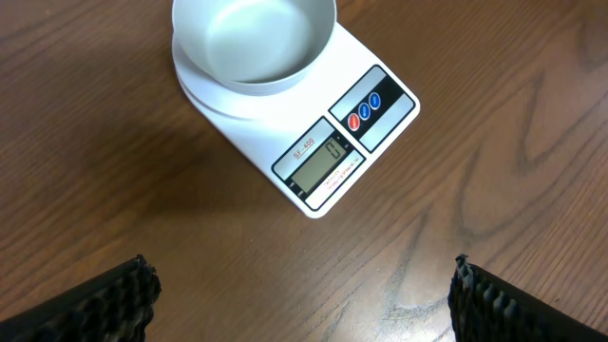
(1) What forward advance puts the fingertips level with the display?
1) 0.058 m 2) 0.181 m 3) 0.085 m 4) 0.124 m
Solution: 2
(2) From fingertips to the scale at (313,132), what's the distance?
1) 0.089 m 2) 0.190 m
Solution: 2
(3) The gripper must shift which way to line up with the display, left or right?
1) right 2) left
Solution: 1
(4) Left or right: where is the red button relative to the jaws?
1) left 2) right
Solution: 2
